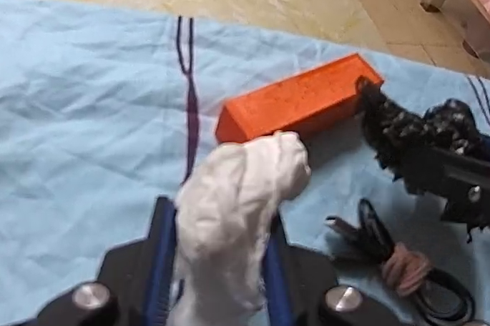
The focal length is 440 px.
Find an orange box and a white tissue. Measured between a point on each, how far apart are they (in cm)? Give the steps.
Orange box: at (310, 101), depth ≈ 20.3 cm
White tissue: at (230, 198), depth ≈ 10.3 cm
Gap in the image plane ≈ 4.8 cm
Depth gap = 20.3 − 10.3 = 10.0 cm
Total distance = √(gap in the image plane² + depth gap²) = √(4.8² + 10.0²) = 11.1 cm
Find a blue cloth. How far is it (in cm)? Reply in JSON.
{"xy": [31, 153], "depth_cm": 18.2}
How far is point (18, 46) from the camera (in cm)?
22.1
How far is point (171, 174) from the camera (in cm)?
19.2
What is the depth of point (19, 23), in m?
0.236
